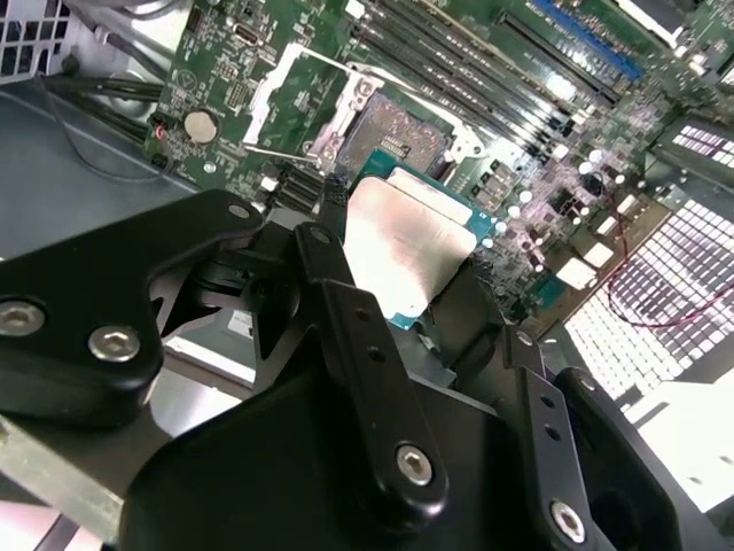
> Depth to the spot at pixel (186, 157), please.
12 inches
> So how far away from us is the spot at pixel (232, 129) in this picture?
12 inches
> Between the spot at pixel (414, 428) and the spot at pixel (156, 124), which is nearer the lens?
the spot at pixel (414, 428)
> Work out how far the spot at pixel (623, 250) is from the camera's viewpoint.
12 inches
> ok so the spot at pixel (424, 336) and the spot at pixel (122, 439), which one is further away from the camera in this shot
the spot at pixel (424, 336)
